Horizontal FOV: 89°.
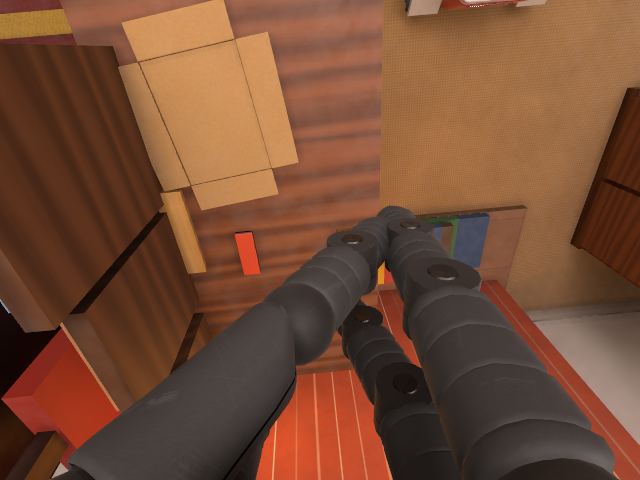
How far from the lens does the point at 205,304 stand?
28.82 inches

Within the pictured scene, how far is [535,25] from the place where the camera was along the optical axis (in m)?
1.24

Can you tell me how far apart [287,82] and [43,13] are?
3.911 feet

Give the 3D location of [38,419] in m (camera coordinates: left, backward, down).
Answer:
(0.592, -0.683, 0.377)

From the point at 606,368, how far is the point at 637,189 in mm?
914

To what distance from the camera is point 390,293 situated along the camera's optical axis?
177.6 cm

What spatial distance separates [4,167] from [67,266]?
11.2 centimetres

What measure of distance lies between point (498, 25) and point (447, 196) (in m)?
0.70

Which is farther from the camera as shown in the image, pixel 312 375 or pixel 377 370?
pixel 312 375

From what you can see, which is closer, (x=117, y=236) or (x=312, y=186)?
(x=117, y=236)

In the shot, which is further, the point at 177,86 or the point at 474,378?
the point at 177,86

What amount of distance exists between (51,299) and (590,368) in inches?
86.33

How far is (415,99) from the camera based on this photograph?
53.07 inches

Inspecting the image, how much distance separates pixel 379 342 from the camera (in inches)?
4.39

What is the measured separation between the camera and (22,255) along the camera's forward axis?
0.983ft

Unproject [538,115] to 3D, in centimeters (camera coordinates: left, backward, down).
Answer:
(-94.8, -141.0, -54.0)

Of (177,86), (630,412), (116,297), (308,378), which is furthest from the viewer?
(630,412)

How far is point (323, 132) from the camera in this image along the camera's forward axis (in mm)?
557

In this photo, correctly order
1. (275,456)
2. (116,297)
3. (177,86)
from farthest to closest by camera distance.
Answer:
(275,456) → (177,86) → (116,297)

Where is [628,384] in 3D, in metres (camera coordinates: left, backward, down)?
(-1.484, -1.563, 0.695)

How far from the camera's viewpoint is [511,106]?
54.49 inches

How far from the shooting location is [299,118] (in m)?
0.54

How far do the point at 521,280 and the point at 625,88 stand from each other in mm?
1016
